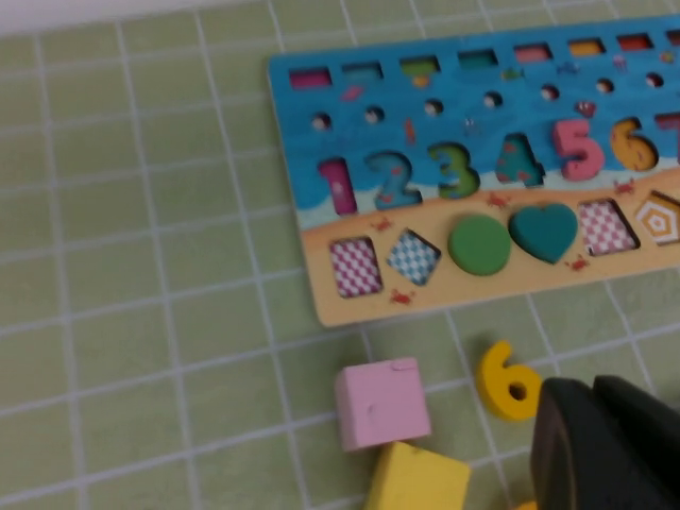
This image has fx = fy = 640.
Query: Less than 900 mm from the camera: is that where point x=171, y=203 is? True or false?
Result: true
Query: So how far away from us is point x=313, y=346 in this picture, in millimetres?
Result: 354 mm
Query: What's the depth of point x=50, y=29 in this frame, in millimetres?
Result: 427 mm
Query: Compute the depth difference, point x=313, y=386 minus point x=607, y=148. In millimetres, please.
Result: -79 mm
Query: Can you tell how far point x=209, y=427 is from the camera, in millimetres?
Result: 328 mm
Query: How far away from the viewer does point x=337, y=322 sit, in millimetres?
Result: 359 mm
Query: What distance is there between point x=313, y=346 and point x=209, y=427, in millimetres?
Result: 68 mm
